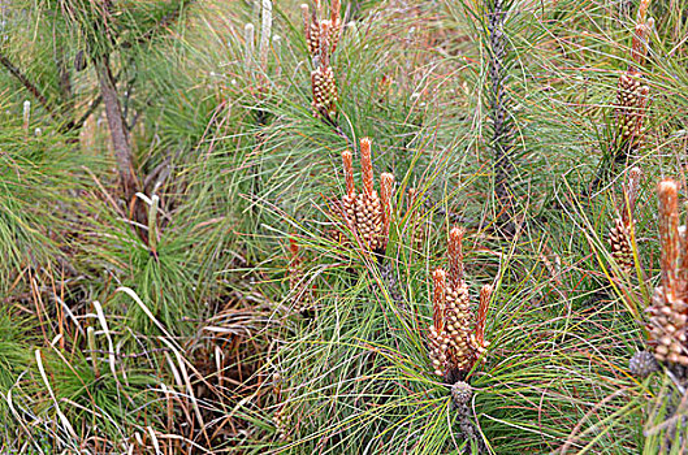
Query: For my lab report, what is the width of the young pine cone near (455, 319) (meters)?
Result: 0.042 m.
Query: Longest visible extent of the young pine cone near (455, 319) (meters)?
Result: 0.120 m.
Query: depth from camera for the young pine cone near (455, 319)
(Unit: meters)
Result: 0.771 m.
